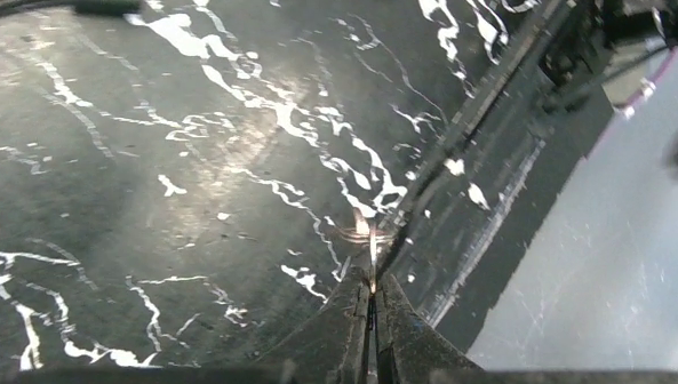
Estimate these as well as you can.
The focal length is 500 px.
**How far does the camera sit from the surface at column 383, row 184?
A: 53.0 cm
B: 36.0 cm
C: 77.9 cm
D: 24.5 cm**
B: 36.0 cm

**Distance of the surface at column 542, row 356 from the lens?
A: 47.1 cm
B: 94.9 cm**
A: 47.1 cm

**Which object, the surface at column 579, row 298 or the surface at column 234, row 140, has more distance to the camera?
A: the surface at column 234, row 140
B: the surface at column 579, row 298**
B: the surface at column 579, row 298

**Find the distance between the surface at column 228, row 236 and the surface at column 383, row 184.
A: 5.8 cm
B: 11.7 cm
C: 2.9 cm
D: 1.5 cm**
B: 11.7 cm

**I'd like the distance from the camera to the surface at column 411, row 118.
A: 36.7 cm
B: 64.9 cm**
A: 36.7 cm

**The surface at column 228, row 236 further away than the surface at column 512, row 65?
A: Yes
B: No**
B: No

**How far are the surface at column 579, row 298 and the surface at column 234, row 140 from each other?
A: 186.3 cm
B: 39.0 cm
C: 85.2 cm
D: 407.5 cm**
B: 39.0 cm

